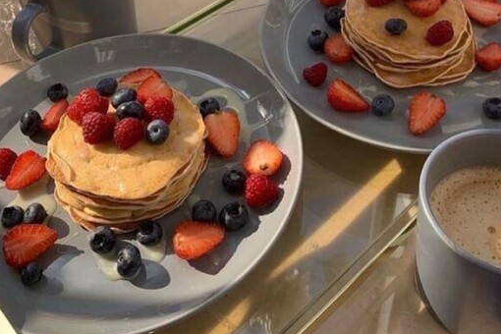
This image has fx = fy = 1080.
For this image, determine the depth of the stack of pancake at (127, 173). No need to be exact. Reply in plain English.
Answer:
Maybe 29 inches.
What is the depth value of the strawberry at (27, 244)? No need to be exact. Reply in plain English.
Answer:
The depth is 28 inches.
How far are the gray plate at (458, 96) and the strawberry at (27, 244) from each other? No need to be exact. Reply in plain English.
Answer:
It comes to 14 inches.
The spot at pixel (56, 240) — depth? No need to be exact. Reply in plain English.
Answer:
The spot at pixel (56, 240) sits about 29 inches away.
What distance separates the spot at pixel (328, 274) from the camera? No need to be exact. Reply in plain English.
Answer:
It's about 29 inches away.
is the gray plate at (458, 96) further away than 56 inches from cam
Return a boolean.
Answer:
False
